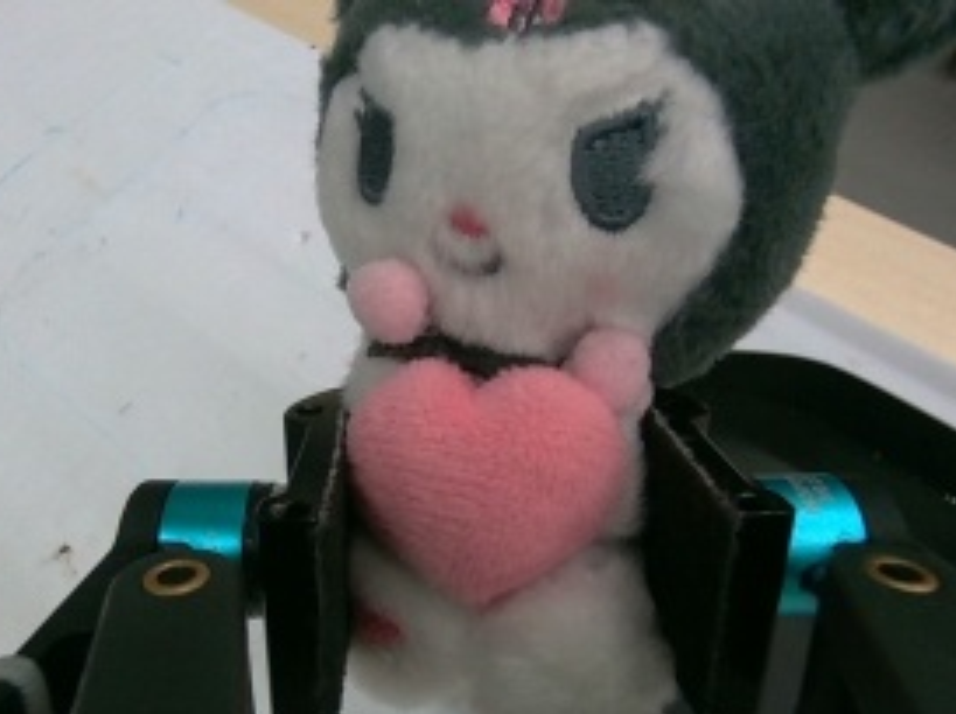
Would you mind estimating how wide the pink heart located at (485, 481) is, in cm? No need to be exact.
3 centimeters
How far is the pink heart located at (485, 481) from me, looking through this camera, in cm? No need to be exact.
8 centimeters
